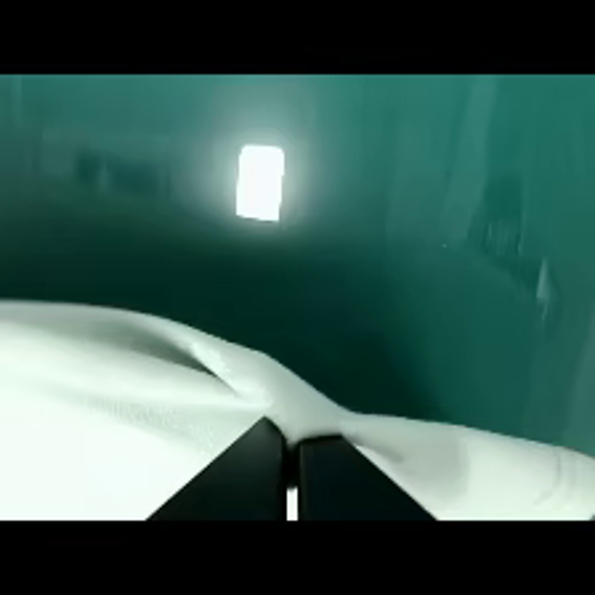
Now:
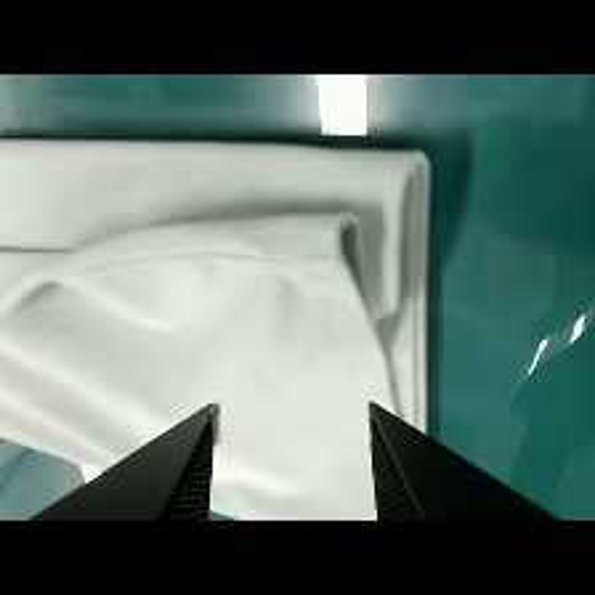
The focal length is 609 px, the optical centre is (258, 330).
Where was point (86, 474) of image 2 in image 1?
[141, 498]
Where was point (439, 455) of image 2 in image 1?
on the gripper
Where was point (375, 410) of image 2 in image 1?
on the gripper
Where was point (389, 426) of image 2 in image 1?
on the gripper
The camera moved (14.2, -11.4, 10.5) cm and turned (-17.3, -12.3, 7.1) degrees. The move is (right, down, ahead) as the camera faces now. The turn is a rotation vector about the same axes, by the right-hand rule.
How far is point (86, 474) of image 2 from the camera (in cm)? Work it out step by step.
In image 1: (141, 498)
Lens distortion: small
Corrected for the turn = (141, 498) rotated by (17.3, 12.3, -7.1) degrees = (285, 313)
Parallax in x = 285 − 86 = 199 px
Pixels from centre = 285 − 258 = 27 px
Depth = (focal length × move right − pixels from centre × move ahead) ÷ parallax = (609 × 14.2 − 27 × 10.5) ÷ 199 = (8647.8 − 283.5) ÷ 199 = 8364.3 ÷ 199 = 42.0 cm
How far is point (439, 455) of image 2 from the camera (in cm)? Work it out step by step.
In image 1: it moves with the camera, so can't triangulate
Estimated depth ≈ 12.9 cm
